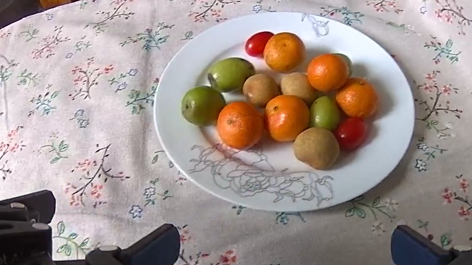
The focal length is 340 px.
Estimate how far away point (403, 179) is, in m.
0.230
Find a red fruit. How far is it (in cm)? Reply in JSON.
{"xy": [255, 44], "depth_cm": 27.7}
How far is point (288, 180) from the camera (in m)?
0.219
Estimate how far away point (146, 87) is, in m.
0.275
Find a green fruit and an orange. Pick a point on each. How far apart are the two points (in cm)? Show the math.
Green fruit: pixel (202, 103), depth ≈ 22.5 cm
Orange: pixel (288, 113), depth ≈ 22.4 cm
Offset across the image ≈ 5.9 cm
Depth offset = 22.5 − 22.4 = 0.1 cm
Total distance = √(offset across the image² + depth offset²) = √(5.9² + 0.1²) = 5.9 cm
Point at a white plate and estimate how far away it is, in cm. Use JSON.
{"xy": [265, 176], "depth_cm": 22.0}
